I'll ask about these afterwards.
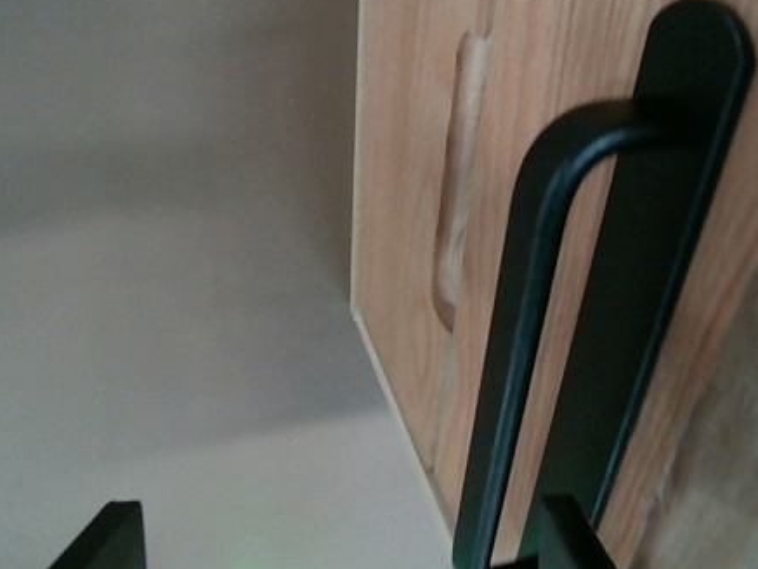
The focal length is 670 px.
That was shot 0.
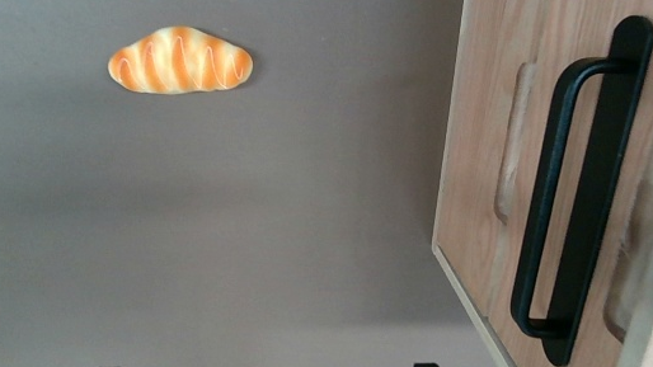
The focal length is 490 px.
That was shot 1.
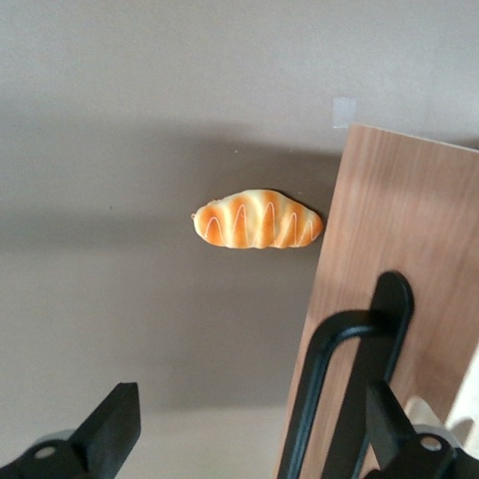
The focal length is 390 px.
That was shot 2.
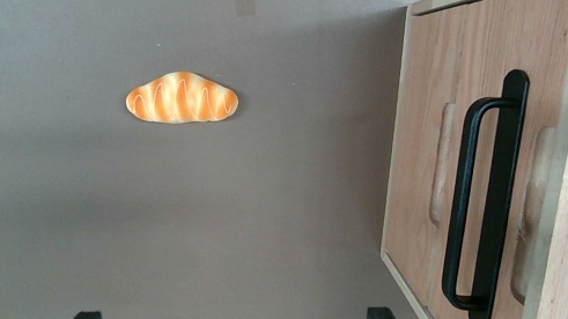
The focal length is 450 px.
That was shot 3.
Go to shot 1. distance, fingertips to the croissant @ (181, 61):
14.1 inches.
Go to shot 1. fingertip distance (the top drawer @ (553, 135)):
7.6 inches.
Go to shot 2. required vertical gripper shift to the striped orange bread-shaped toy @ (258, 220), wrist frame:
Up 1.6 inches.
